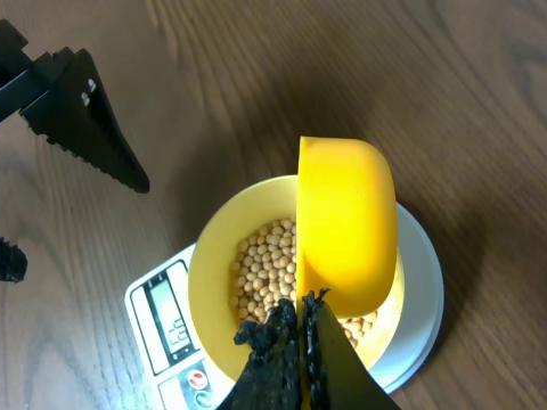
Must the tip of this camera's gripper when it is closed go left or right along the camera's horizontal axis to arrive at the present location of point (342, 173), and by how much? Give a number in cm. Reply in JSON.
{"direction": "right", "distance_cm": 1.8}

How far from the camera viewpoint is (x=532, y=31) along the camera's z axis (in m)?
0.29

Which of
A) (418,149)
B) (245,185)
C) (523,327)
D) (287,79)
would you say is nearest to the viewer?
(523,327)

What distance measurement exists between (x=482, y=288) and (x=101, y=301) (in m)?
0.30

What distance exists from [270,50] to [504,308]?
29.6cm

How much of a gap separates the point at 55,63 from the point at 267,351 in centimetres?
15.1

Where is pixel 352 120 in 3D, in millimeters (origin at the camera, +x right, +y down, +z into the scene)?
(68, -72, 312)

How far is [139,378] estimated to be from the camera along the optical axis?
0.940 feet

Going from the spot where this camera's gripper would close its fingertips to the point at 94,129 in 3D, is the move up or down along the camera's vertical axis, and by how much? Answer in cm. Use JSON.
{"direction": "up", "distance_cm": 6.9}

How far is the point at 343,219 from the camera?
0.370 ft

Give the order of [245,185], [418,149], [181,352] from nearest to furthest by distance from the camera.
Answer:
1. [181,352]
2. [418,149]
3. [245,185]

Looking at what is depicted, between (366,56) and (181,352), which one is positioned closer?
(181,352)

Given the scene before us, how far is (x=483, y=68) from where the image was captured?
0.30 meters

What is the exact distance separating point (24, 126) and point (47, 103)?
1.077 feet

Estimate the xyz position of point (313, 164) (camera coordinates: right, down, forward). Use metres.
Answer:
(0.013, -0.013, 0.120)

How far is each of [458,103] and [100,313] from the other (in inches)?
13.47

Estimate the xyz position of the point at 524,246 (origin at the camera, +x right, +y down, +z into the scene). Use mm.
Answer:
(173, 29, 245)

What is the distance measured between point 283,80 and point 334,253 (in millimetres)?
268

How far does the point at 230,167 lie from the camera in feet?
1.08

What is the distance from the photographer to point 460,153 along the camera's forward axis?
27.8 centimetres

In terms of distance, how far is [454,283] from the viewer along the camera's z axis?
249 millimetres

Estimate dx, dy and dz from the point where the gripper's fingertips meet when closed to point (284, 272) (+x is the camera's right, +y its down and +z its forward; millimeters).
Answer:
(3, 8, 136)

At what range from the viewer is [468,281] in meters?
0.25

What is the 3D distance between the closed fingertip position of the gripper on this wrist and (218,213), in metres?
0.13

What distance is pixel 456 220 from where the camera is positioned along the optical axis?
262mm

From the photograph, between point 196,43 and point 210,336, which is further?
point 196,43

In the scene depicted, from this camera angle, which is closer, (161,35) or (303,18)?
(303,18)
